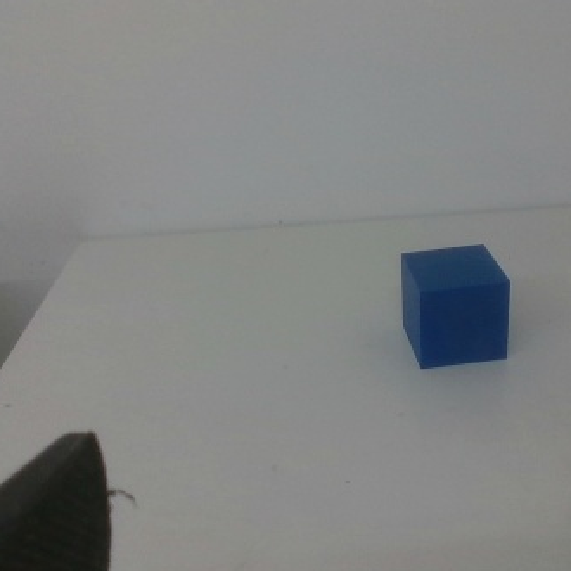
With the gripper at the image centre, which of its sides is less likely to bump the blue cube at (455, 307), right or left?
A. left B. right
Answer: A. left
If the hand sits mid-frame, which side of it, right or left, has more room to spare because of the blue cube at (455, 307)?
A. left B. right
Answer: A. left
